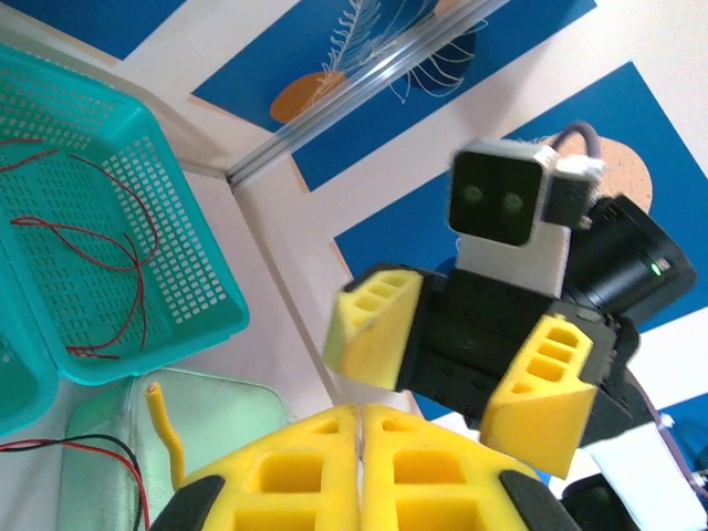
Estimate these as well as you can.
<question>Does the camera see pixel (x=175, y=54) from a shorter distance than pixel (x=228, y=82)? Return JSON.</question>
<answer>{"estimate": true}</answer>
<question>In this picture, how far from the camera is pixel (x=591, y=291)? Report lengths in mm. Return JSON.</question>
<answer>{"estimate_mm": 245}</answer>
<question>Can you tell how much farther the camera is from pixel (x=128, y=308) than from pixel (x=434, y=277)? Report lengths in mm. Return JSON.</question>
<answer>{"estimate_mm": 307}</answer>
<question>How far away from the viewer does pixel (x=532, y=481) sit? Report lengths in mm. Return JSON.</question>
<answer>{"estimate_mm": 62}</answer>
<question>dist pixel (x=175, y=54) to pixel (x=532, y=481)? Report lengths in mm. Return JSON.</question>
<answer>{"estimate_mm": 676}</answer>
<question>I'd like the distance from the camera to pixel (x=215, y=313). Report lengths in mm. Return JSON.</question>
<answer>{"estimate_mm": 564}</answer>
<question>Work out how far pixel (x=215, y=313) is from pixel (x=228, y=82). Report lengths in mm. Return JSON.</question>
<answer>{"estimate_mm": 381}</answer>
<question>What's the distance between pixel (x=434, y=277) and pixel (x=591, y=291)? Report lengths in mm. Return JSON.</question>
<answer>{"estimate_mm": 95}</answer>
